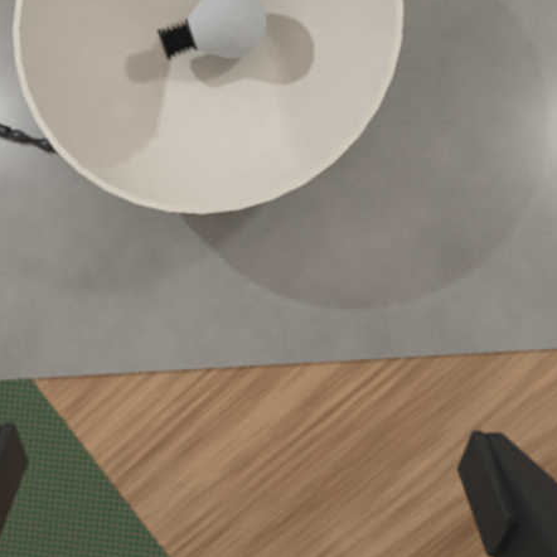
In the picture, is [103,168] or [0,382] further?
[0,382]

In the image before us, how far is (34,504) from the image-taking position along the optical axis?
44.16 inches

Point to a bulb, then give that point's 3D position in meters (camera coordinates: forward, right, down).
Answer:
[219, 24], at (0.269, -0.029, -0.127)

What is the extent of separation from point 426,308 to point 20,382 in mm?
1080

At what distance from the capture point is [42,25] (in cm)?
26.2

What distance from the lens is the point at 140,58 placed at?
11.90 inches

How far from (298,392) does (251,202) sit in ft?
0.372

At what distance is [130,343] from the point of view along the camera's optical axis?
0.297m

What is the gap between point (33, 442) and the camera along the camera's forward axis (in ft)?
3.710

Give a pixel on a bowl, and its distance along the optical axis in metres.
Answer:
[195,97], 0.302 metres

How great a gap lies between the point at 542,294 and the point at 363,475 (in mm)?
135

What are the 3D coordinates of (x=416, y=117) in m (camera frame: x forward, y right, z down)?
(0.301, 0.076, -0.088)

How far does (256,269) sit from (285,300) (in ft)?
0.078

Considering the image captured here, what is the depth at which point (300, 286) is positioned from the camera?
29.7 centimetres

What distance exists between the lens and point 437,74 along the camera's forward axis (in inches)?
11.91

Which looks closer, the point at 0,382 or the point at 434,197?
the point at 434,197

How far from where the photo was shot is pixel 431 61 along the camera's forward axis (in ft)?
0.995

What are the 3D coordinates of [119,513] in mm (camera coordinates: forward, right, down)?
(1115, -334, 493)
